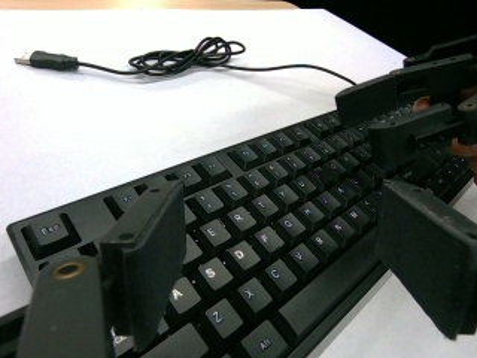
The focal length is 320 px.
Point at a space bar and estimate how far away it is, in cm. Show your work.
Position in the image: (303, 312)
Endpoints: (321, 275), (343, 299)
Size in pixels = √((343 − 321)² + (299 − 275)²) = 33 px
Real size ≈ 1.6 cm
Depth = focal length × real size / size in pixels = 320 × 1.6 / 33 = 15.5 cm
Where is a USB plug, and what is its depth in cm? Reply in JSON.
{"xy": [38, 58], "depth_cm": 26.2}
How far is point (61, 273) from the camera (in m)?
0.065
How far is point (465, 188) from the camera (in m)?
0.302
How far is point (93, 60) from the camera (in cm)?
29.7
